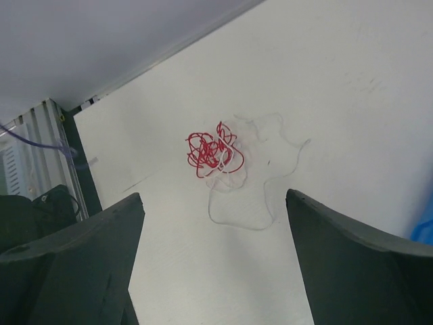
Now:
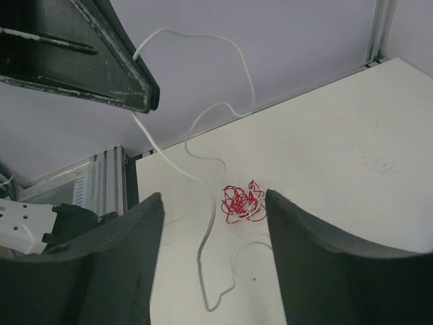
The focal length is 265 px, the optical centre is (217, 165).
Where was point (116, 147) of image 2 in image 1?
[44, 102]
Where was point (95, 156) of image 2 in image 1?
[20, 116]
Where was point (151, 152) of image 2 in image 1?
[91, 102]
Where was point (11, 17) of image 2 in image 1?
out of view
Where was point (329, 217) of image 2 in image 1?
[314, 153]
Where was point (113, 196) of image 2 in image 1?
[55, 164]
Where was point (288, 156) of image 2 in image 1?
[259, 84]
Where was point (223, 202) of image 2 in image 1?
[189, 154]
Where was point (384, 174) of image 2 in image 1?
[372, 92]
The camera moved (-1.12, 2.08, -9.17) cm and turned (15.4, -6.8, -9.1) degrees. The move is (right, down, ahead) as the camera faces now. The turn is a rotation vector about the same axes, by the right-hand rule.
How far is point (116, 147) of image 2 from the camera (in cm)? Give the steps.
Same point in image 1: (44, 102)
Lens distortion: small
Without the rotation = (44, 102) rotated by (-15.4, 6.8, 9.1) degrees = (96, 154)
Shift in x = 96 - 116 = -20 px
Pixels from centre = 96 - 217 = -121 px
Depth = (focal length × move right - pixels from centre × move ahead) / shift = (265 × (-1.12) - (-121) × (-9.17)) / (-20) = (-296.8 - 1109.57) / (-20) = -1406.37 / (-20) = 70.3 cm
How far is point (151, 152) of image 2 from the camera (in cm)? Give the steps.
Same point in image 1: (91, 102)
Lens distortion: small
Without the rotation = (91, 102) rotated by (-15.4, 6.8, 9.1) degrees = (136, 160)
Shift in x = 136 - 151 = -15 px
Pixels from centre = 136 - 217 = -81 px
Depth = (focal length × move right - pixels from centre × move ahead) / shift = (265 × (-1.12) - (-81) × (-9.17)) / (-15) = (-296.8 - 742.77) / (-15) = -1039.57 / (-15) = 69.3 cm
